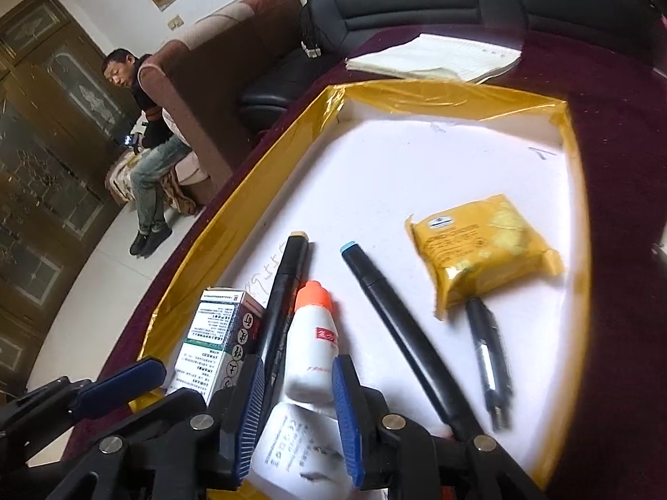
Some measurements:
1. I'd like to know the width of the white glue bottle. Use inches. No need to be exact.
1
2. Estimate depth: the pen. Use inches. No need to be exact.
5
